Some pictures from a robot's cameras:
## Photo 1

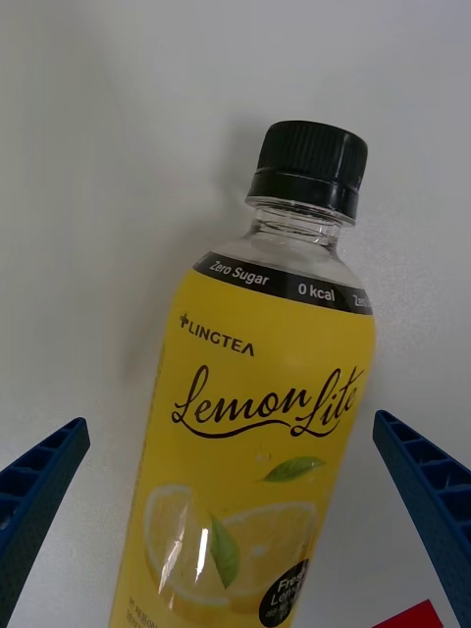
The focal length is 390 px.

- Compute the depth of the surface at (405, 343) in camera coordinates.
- roughly 0.154 metres
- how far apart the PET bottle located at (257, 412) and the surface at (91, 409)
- roughly 0.088 metres
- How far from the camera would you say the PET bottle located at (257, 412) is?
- roughly 0.093 metres
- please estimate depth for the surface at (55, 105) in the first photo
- roughly 0.136 metres
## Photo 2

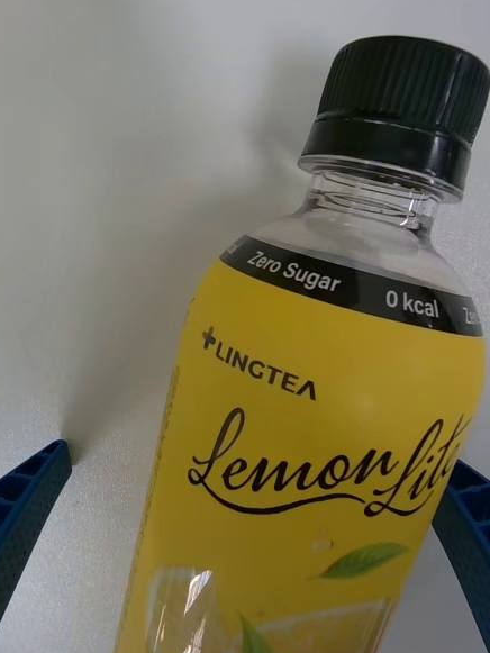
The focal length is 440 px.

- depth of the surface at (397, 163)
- roughly 0.076 metres
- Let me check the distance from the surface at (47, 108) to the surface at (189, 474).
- roughly 0.100 metres
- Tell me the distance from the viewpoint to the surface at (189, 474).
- roughly 0.082 metres
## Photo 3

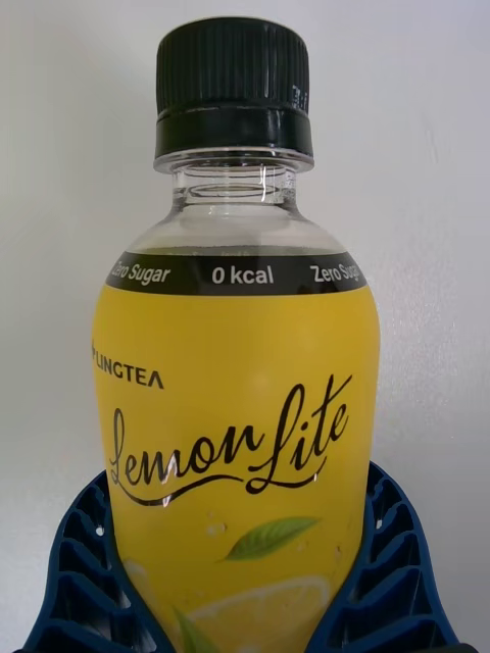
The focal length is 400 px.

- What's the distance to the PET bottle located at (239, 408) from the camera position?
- roughly 0.072 metres
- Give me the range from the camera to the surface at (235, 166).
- roughly 0.080 metres
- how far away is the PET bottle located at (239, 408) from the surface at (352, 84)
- roughly 0.144 metres
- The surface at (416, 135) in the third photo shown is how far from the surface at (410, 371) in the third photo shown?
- roughly 0.094 metres
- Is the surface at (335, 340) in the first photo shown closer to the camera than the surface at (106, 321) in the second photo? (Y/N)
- Y
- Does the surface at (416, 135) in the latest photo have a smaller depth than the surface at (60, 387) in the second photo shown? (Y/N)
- N
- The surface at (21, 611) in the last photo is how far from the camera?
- roughly 0.169 metres
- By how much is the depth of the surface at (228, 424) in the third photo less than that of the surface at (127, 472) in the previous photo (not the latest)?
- 0.063 metres
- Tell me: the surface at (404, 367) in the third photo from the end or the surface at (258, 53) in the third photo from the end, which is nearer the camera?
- the surface at (258, 53) in the third photo from the end
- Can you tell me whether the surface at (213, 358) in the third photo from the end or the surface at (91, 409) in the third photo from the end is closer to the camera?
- the surface at (213, 358) in the third photo from the end
